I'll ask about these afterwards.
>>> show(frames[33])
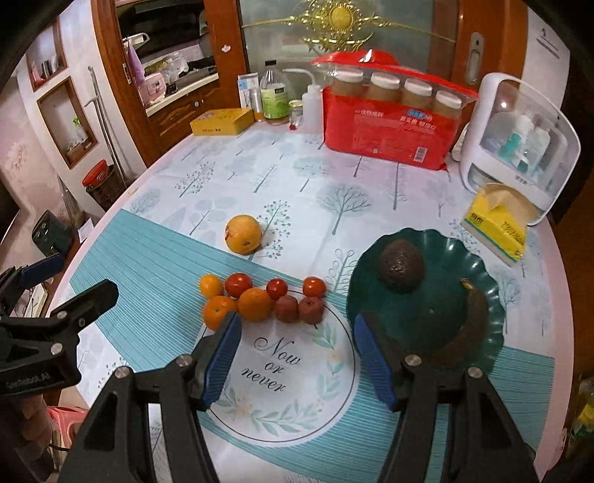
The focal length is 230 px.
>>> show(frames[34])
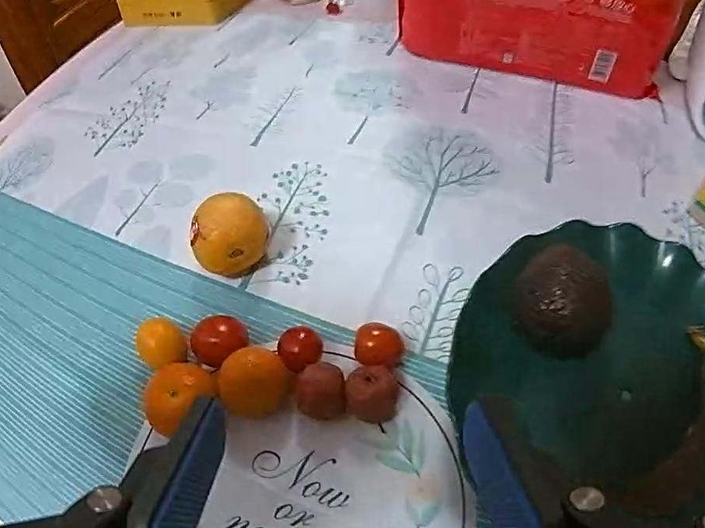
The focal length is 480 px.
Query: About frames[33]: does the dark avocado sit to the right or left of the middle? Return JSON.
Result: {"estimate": "right"}
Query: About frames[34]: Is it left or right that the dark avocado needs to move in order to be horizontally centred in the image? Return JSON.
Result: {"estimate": "left"}
